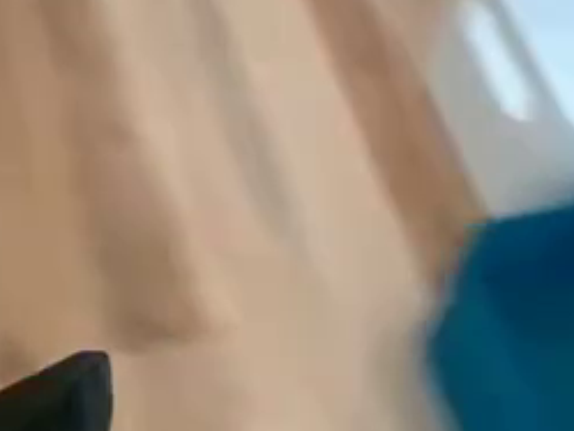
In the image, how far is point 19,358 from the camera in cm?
26.5

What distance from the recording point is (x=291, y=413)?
0.275 metres

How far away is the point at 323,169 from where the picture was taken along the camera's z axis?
33.7 centimetres

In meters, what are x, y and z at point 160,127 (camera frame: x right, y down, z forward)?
(-0.054, -0.037, 0.330)

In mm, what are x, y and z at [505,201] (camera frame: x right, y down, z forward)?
(96, -6, 324)

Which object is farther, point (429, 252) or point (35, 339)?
point (429, 252)

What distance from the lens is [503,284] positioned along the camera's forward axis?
0.976 ft

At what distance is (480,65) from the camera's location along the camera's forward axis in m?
0.324

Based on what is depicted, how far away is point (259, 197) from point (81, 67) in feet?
0.323

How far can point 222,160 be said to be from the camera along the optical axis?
0.328 metres

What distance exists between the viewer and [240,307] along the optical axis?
0.963 ft

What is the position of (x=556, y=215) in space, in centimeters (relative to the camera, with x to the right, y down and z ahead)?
(9.7, 0.0, 26.6)

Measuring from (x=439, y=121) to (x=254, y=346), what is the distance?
0.502ft

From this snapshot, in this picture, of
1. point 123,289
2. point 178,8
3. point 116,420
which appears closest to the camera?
point 116,420

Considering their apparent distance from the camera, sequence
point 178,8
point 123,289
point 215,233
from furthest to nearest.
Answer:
point 178,8 → point 215,233 → point 123,289

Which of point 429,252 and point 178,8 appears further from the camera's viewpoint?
point 178,8

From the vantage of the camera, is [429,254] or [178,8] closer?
[429,254]

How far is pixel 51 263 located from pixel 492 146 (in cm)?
18.9

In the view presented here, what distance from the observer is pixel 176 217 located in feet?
1.013

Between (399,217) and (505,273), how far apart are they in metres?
0.060

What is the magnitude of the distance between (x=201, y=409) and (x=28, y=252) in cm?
8.9

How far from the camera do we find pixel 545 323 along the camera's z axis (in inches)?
12.49

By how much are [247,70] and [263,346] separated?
13.9 centimetres
